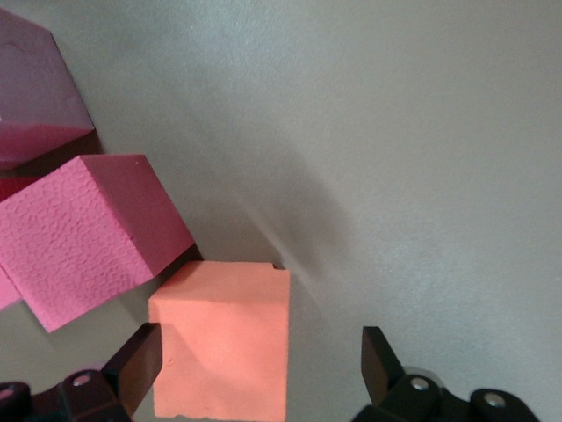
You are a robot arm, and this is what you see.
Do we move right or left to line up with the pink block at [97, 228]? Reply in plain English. I'd say left.
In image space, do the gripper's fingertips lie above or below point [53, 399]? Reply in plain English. In the photo, the gripper's fingertips are above point [53, 399].
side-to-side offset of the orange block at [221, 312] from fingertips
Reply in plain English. 1.7 centimeters left to line up with the orange block at [221, 312].
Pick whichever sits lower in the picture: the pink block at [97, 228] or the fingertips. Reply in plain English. In the picture, the fingertips appear lower than the pink block at [97, 228].
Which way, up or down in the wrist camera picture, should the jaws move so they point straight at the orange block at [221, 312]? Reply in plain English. That's a move up.
